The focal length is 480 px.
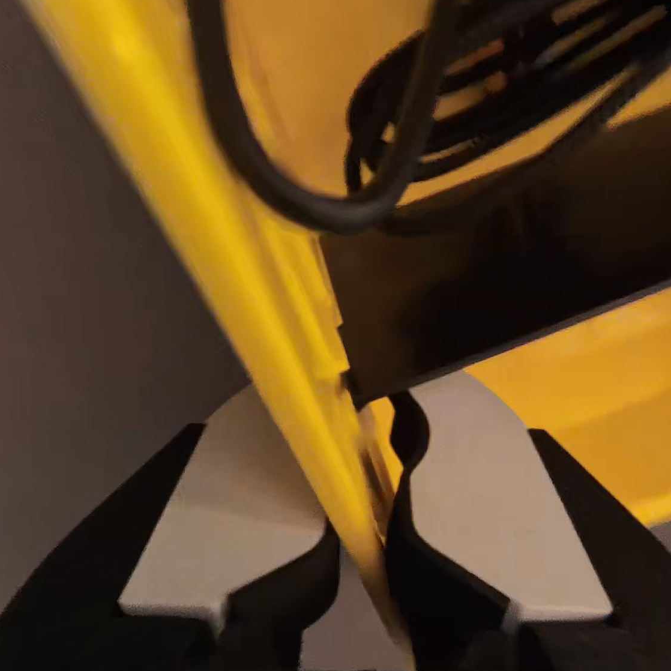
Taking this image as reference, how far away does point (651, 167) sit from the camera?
0.115m

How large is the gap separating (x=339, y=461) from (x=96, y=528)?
1.51 inches

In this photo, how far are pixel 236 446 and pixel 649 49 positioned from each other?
10.8 centimetres

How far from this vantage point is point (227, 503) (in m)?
0.077

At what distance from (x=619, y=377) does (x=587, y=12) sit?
0.473 feet

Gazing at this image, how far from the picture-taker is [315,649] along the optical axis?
286 mm

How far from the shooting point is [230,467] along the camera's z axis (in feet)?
0.276

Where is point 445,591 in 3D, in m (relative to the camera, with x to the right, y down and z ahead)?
(0.015, 0.036, 0.064)

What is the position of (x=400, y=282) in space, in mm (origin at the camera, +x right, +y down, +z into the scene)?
(16, -11, 114)

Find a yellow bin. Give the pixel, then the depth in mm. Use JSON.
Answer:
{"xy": [146, 6], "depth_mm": 44}

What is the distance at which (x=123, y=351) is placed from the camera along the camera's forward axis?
16.4 cm

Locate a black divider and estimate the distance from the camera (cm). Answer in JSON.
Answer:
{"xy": [576, 275], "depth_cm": 9.8}

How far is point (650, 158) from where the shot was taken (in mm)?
118

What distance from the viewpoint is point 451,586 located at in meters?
0.063

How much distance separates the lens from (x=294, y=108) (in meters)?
0.135
